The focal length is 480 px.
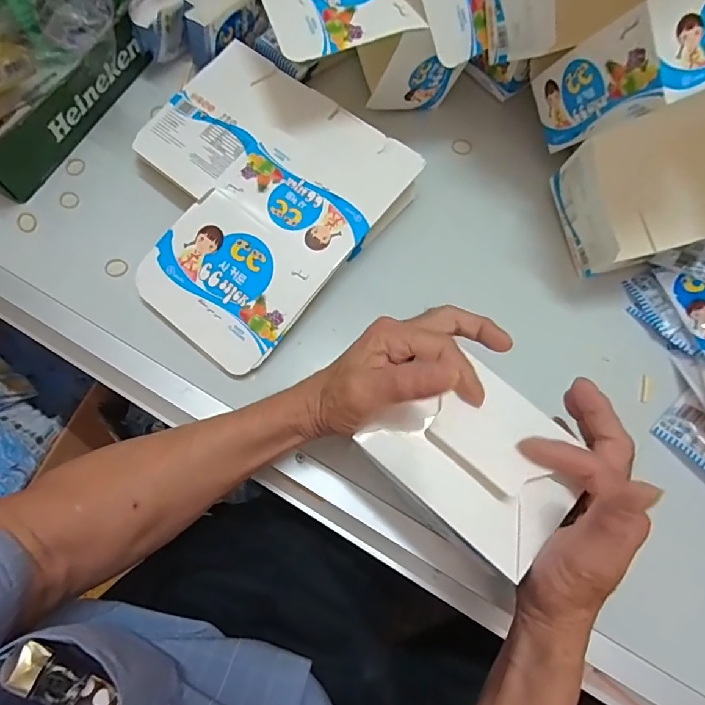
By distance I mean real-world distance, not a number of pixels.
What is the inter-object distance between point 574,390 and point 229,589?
1.291ft

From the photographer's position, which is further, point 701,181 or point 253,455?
point 701,181

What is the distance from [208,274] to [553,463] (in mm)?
321

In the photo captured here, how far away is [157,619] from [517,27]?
1.802 feet

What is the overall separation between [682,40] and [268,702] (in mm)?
534

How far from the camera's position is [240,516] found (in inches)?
20.85

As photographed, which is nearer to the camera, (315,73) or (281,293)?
(281,293)

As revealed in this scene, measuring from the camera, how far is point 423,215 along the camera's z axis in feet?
1.60

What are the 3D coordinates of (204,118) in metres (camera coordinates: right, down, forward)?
(-0.145, -0.227, 0.466)

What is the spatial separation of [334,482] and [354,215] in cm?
23.8

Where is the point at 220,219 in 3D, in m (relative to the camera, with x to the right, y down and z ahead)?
(-0.123, -0.123, 0.440)

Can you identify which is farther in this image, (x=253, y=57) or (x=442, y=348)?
(x=253, y=57)

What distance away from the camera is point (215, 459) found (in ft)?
1.07

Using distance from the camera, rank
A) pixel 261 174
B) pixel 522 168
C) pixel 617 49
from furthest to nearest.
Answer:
pixel 522 168
pixel 261 174
pixel 617 49

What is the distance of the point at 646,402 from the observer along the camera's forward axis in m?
0.43

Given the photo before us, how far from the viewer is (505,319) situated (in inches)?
18.39

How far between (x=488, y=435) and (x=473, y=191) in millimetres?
285

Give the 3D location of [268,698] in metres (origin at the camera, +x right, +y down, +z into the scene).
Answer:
(-0.057, 0.235, 0.313)

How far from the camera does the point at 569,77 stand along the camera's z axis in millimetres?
420

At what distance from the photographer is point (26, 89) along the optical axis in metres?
0.46

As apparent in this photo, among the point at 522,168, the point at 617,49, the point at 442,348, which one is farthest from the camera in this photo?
the point at 522,168

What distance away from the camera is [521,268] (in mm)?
474

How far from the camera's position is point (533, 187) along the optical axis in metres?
0.49
